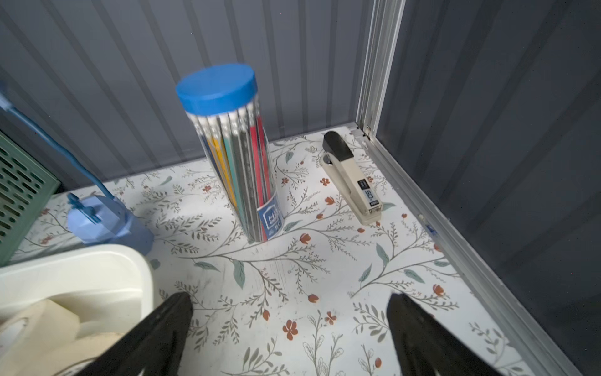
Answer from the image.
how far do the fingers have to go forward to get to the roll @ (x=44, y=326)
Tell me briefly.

The along-axis distance from the fingertips to the roll @ (x=44, y=326) works out to 5.8 cm.

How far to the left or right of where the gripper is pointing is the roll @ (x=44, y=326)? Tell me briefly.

Taken left-right from the claw, the roll @ (x=44, y=326) is located 23.5 cm left.

